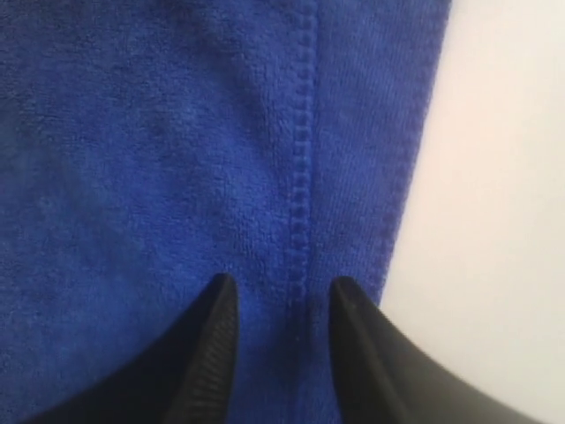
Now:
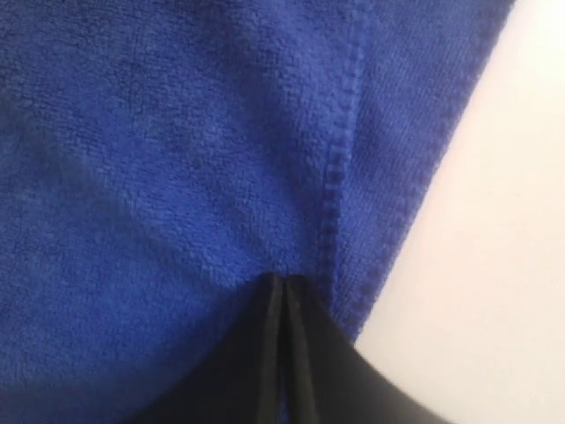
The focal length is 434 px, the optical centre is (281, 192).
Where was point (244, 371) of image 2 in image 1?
on the gripper
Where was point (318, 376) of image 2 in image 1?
on the gripper
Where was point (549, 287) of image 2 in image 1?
out of view
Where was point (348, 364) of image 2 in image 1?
on the gripper
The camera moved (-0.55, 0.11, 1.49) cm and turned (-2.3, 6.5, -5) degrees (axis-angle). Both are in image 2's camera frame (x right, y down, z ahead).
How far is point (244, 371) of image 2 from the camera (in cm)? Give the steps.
In image 1: it moves with the camera, so can't triangulate
Depth ≈ 7.2 cm
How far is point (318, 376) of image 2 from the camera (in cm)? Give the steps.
In image 1: it moves with the camera, so can't triangulate
Depth ≈ 7.1 cm
